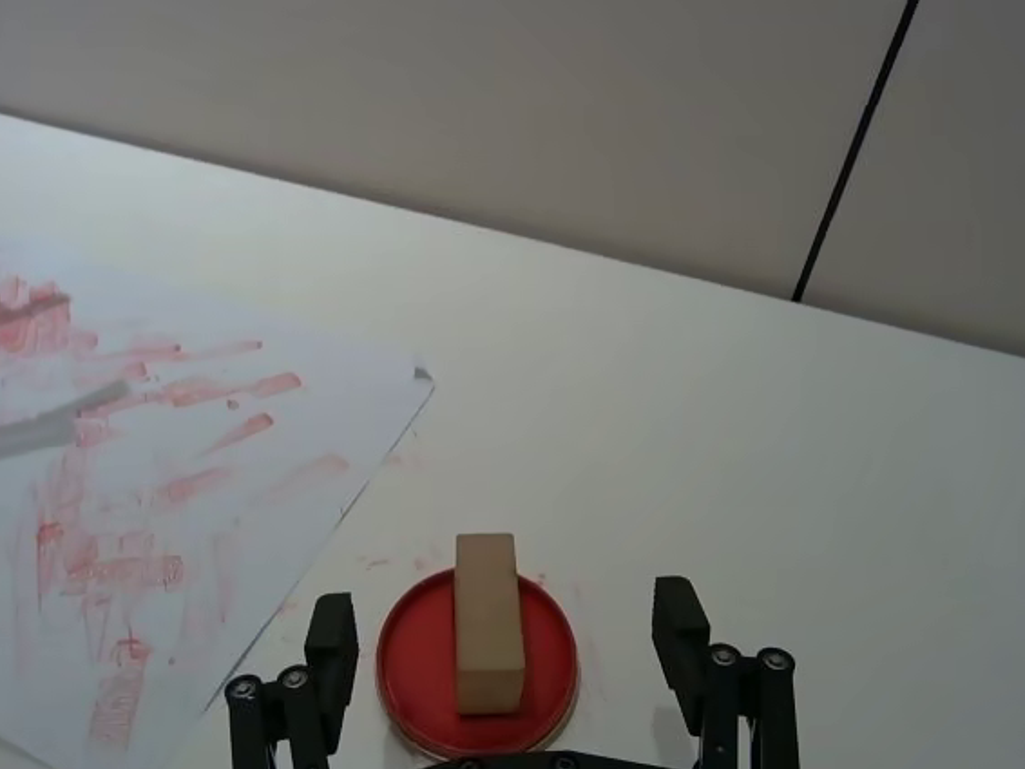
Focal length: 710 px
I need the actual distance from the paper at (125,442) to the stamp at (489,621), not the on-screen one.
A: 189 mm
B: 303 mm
A
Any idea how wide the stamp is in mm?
20 mm
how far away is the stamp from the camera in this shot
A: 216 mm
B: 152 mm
A
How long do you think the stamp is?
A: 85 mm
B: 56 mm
B
